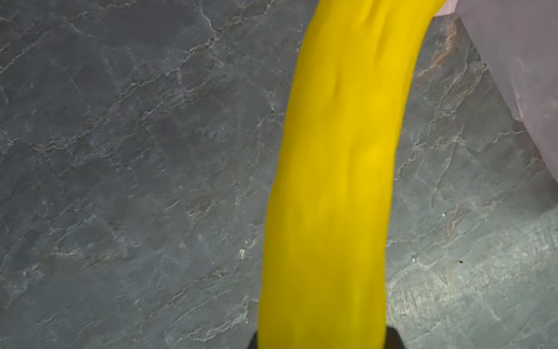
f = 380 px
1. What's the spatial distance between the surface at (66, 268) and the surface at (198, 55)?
The distance is about 0.15 m.
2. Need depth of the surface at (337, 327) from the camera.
0.07 m from the camera.
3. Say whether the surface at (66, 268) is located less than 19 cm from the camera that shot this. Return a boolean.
false
